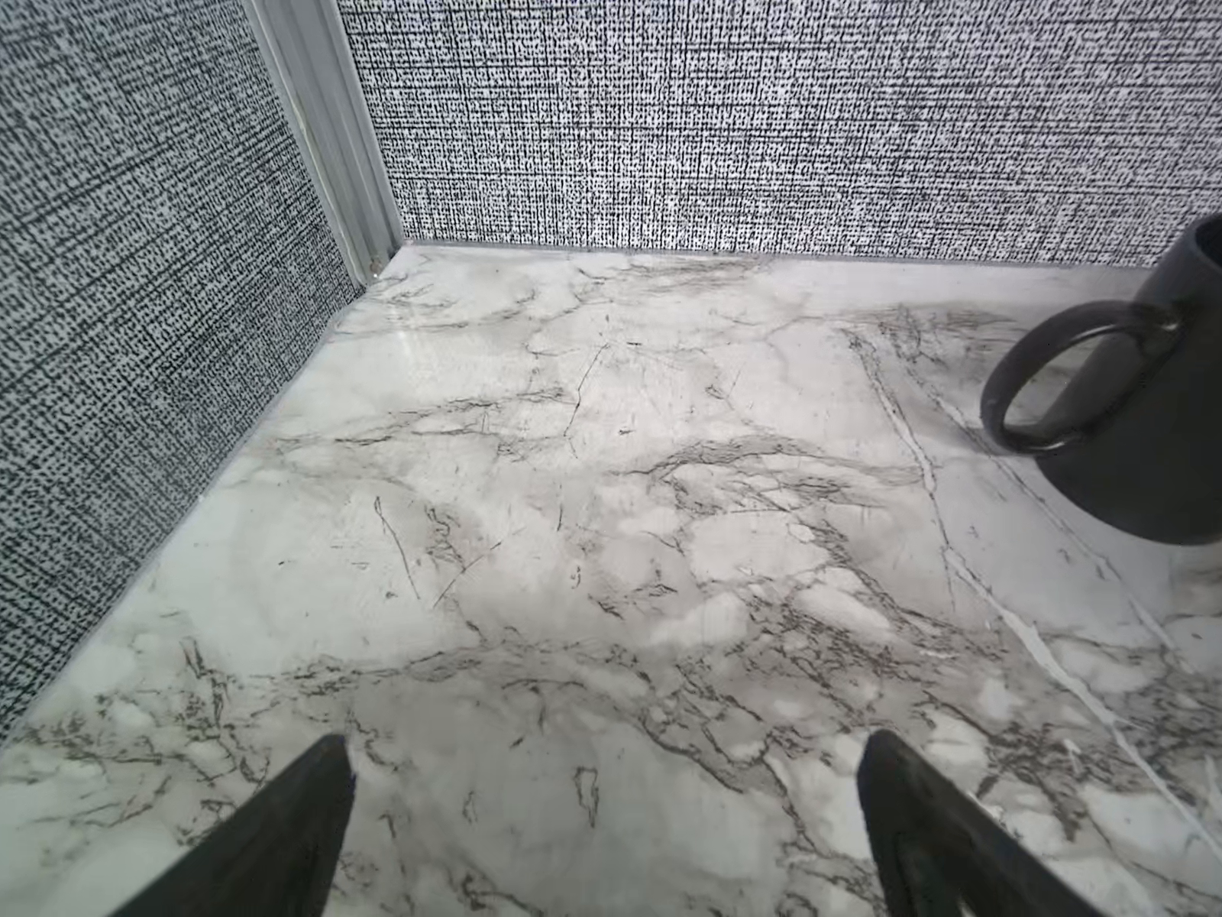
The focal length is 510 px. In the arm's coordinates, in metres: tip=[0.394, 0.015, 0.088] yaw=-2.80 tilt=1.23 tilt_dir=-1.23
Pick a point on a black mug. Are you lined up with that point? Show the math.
Black mug: at (1194, 398)
Going straight down, the gripper lands at: (600, 844)
Gap right in the image ~ 0.211 m
Gap up in the image ~ 0.109 m
Image right, in the arm's axes = (cos(yaw), sin(yaw)) = (cos(-2.80), sin(-2.80)) = (-0.942, -0.335)
Image up, in the arm's axes = (-sin(yaw), cos(yaw)) = (0.335, -0.942)
Move = gap right * image right + gap up * image up = 0.211 * (-0.942, -0.335) + 0.109 * (0.335, -0.942) = (-0.162, -0.173) m
Goal = tip + move = (0.394, 0.015) + (-0.162, -0.173) = (0.232, -0.158) m
Length of the move = sqrt((-0.162)**2 + (-0.173)**2) = 0.237 m
Lined up (within 0.02 m)? 0.237 >= 0.02, so no
